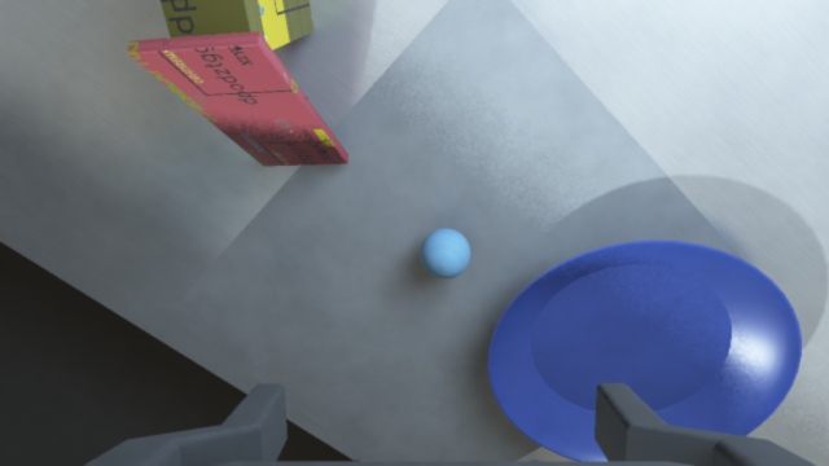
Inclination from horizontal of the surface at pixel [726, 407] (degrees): 36
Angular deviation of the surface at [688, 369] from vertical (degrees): 90
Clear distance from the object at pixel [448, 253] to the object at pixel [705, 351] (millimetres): 40
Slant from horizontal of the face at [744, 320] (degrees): 32
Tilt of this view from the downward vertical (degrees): 29
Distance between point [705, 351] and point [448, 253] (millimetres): 219
